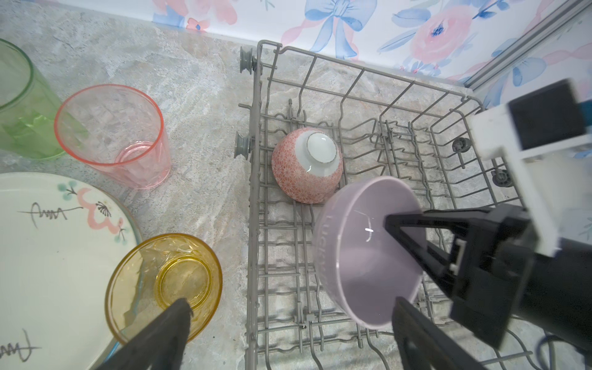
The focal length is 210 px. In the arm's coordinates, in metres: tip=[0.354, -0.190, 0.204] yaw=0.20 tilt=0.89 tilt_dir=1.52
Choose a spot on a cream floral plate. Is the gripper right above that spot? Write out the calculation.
Cream floral plate: at (66, 232)
Spot straight below the gripper: (245, 292)
Error right in the image: about -0.183 m
Error up in the image: about 0.057 m
Image right, in the arm's axes = (cos(yaw), sin(yaw)) = (cos(0.20), sin(0.20)) = (0.980, 0.199)
Image up, in the arm's axes = (-sin(yaw), cos(yaw)) = (-0.199, 0.980)
Move = error right * image right + error up * image up = -0.183 * (0.980, 0.199) + 0.057 * (-0.199, 0.980) = (-0.191, 0.019) m
Target = tip + move = (0.354, -0.190) + (-0.191, 0.019) = (0.163, -0.171) m
Distance to move = sqrt((-0.191)^2 + 0.019^2) = 0.192 m
Lined up (within 0.02 m)? 0.192 >= 0.02, so no
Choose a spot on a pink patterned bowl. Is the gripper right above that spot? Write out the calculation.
Pink patterned bowl: at (307, 162)
Spot straight below the gripper: (245, 292)
Error right in the image: about 0.065 m
Error up in the image: about 0.150 m
Image right, in the arm's axes = (cos(yaw), sin(yaw)) = (cos(0.20), sin(0.20)) = (0.980, 0.199)
Image up, in the arm's axes = (-sin(yaw), cos(yaw)) = (-0.199, 0.980)
Move = error right * image right + error up * image up = 0.065 * (0.980, 0.199) + 0.150 * (-0.199, 0.980) = (0.034, 0.160) m
Target = tip + move = (0.354, -0.190) + (0.034, 0.160) = (0.388, -0.030) m
Distance to move = sqrt(0.034^2 + 0.160^2) = 0.164 m
Lined up (within 0.02 m)? 0.164 >= 0.02, so no
